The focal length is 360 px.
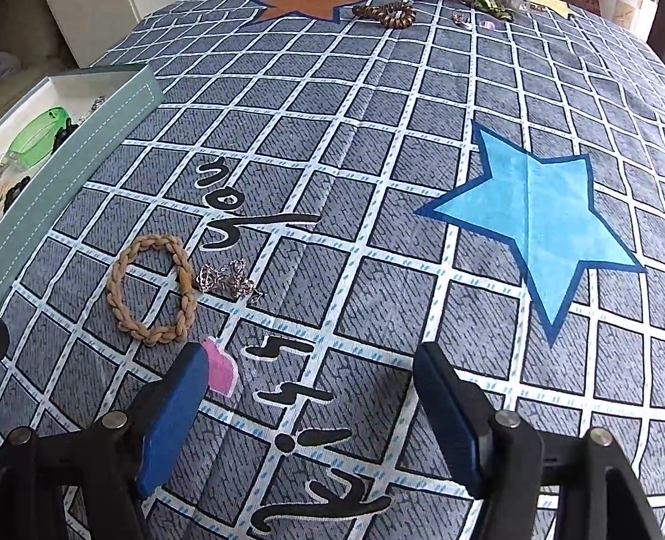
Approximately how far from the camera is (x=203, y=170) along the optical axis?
0.190 metres

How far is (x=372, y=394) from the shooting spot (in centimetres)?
12.5

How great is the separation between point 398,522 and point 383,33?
1.130ft

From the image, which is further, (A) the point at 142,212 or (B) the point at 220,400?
(A) the point at 142,212

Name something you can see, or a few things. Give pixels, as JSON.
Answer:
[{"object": "braided band", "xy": [152, 288]}]

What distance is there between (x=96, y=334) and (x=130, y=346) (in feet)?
0.076

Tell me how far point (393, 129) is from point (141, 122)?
186mm

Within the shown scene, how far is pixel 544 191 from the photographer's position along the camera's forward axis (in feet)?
0.552

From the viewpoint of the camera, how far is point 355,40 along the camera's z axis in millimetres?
259

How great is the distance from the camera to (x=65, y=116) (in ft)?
0.750

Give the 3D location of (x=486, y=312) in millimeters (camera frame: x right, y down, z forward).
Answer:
(65, 18, 139)

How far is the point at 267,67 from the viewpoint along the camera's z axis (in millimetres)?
246

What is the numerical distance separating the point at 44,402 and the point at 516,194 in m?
0.268

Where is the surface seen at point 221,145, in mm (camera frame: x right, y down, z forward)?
(-67, -76, 200)

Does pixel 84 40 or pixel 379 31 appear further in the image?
pixel 84 40

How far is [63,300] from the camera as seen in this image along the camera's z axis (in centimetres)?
15.3

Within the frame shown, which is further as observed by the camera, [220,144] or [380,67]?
[380,67]

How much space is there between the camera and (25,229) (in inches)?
6.32
